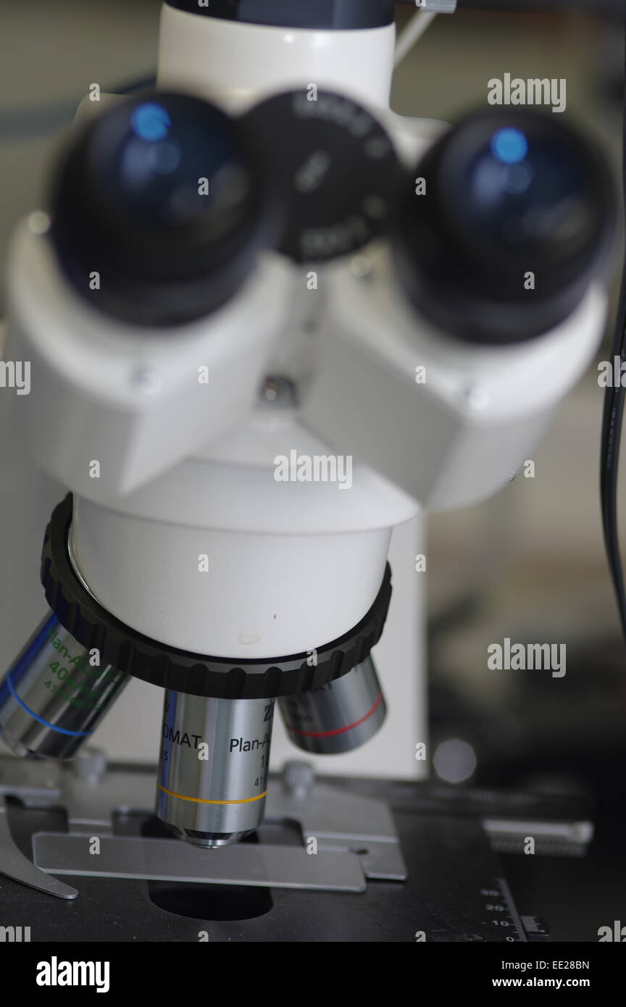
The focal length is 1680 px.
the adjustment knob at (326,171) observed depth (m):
0.314
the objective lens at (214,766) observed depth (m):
0.392
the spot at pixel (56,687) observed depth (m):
0.410
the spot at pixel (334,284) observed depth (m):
0.308
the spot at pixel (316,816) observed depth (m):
0.468
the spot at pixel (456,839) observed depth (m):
0.472
